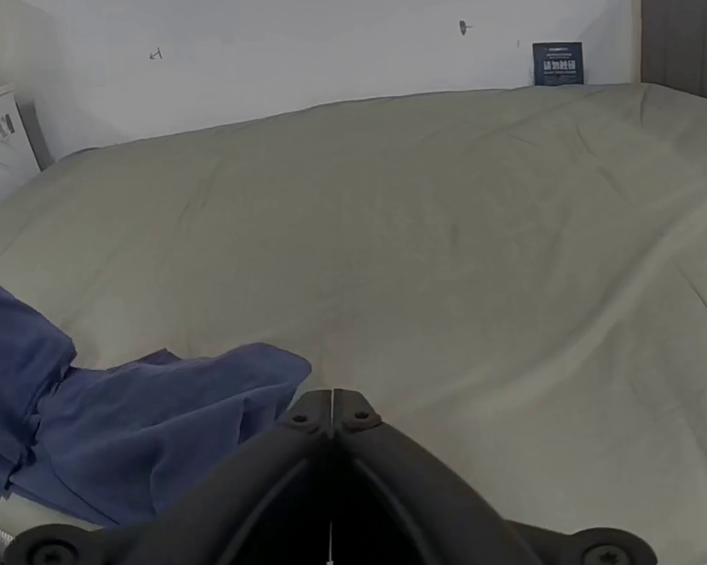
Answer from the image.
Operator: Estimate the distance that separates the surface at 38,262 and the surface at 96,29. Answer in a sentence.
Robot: Going straight from the surface at 38,262 to the surface at 96,29 covers 100.3 centimeters.
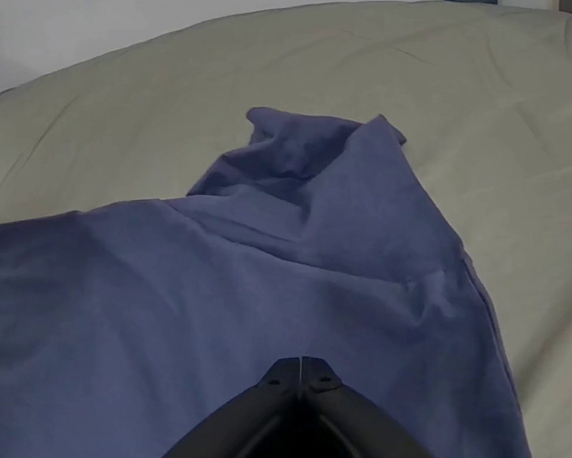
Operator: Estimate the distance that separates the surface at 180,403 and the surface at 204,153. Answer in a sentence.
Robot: Going straight from the surface at 180,403 to the surface at 204,153 covers 21.6 centimeters.
